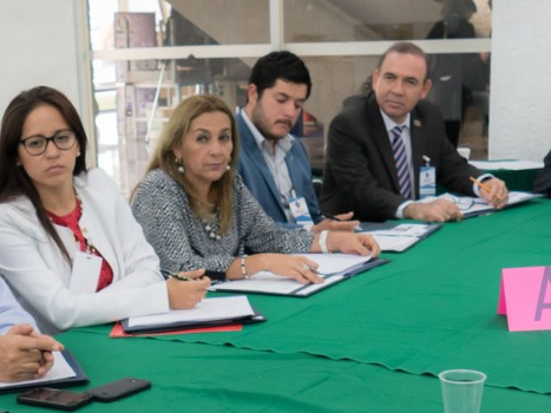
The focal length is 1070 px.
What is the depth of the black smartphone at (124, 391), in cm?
229.9
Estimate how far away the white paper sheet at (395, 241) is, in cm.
389.3
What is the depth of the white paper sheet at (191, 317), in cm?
290.0
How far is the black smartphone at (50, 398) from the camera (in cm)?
223.2
